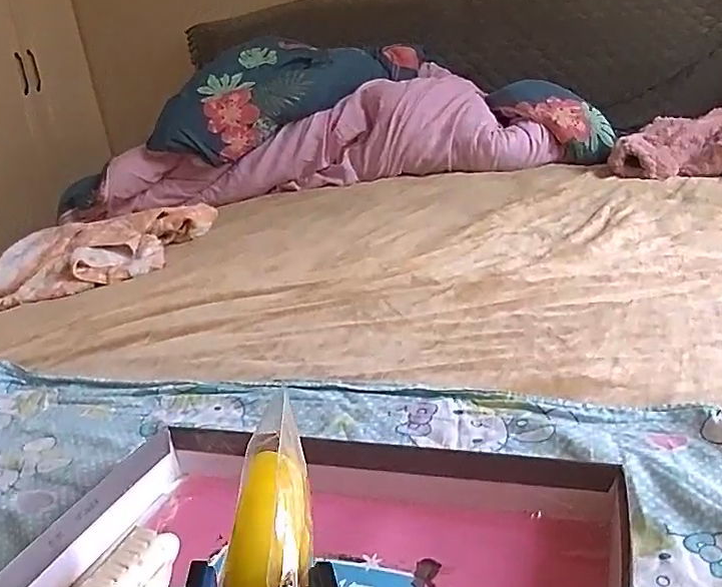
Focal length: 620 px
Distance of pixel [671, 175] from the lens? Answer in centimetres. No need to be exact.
It's about 121 centimetres away.
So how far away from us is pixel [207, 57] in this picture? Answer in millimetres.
I'd estimate 2306 millimetres.
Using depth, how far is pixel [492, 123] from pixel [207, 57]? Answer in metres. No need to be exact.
Roughly 1.35 metres in a straight line.
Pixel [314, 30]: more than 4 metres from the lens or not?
No.
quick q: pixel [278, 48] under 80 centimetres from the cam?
No.
